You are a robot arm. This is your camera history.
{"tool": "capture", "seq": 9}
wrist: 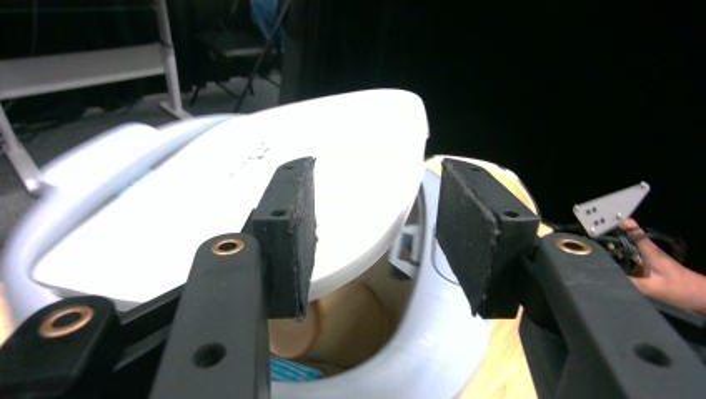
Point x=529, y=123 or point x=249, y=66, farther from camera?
point x=249, y=66
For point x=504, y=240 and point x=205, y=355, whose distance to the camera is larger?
point x=504, y=240
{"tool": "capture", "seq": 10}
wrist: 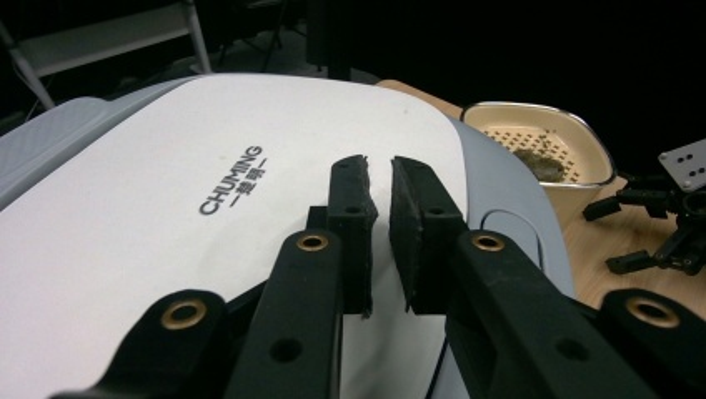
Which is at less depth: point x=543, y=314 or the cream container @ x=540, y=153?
point x=543, y=314
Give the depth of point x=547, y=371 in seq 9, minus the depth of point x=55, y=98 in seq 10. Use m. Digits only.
-1.678
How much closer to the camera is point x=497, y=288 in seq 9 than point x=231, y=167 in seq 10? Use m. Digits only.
0.052
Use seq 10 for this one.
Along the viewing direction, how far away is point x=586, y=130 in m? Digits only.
0.383
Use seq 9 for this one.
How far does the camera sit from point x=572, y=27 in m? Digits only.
0.977
